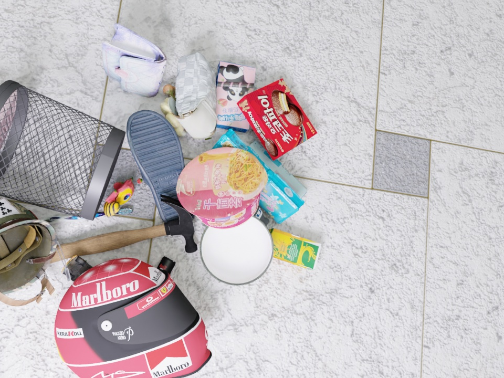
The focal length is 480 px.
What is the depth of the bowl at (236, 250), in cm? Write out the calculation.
Edges: (199, 249), (273, 249)
Physical size ≈ 15.7 cm
Size in the image = 273 − 199 = 74 px
Distance from the camera = focal length × physical size / size in the image = 480 × 15.7 / 74 = 101.8 cm
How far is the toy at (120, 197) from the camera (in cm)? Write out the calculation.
Edges: (129, 178), (108, 216)
Physical size ≈ 9.0 cm
Size in the image = √((129 − 108)² + (216 − 178)²) = 43 px
Distance from the camera = focal length × physical size / size in the image = 480 × 9.0 / 43 = 100.5 cm
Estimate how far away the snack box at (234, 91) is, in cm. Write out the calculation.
Edges: (234, 63), (227, 129)
Physical size ≈ 15.3 cm
Size in the image = √((234 − 227)² + (129 − 63)²) = 66 px
Distance from the camera = focal length × physical size / size in the image = 480 × 15.3 / 66 = 111.3 cm
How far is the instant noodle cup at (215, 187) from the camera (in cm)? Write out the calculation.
Edges: (175, 187), (264, 187)
Physical size ≈ 18.2 cm
Size in the image = 264 − 175 = 89 px
Distance from the camera = focal length × physical size / size in the image = 480 × 18.2 / 89 = 98.2 cm
